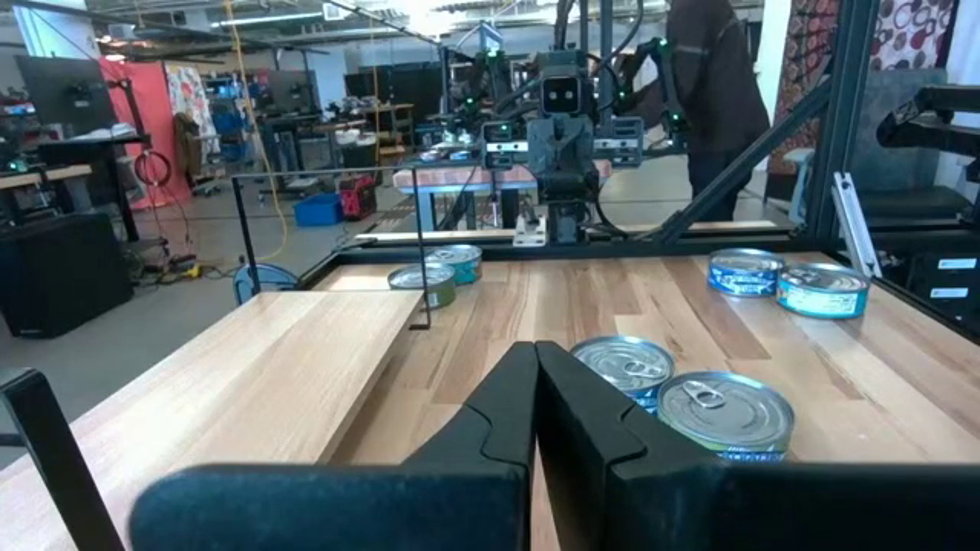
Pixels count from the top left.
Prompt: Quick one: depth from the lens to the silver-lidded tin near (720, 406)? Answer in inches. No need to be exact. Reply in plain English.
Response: The silver-lidded tin near (720, 406) appears at a camera distance of 13 inches.

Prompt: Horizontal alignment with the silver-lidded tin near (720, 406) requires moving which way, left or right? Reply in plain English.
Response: To center on the silver-lidded tin near (720, 406), the arm must translate right.

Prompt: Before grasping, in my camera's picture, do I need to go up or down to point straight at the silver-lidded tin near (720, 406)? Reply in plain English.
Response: To aim directly at the silver-lidded tin near (720, 406), the end effector must shift, in its own camera frame, down.

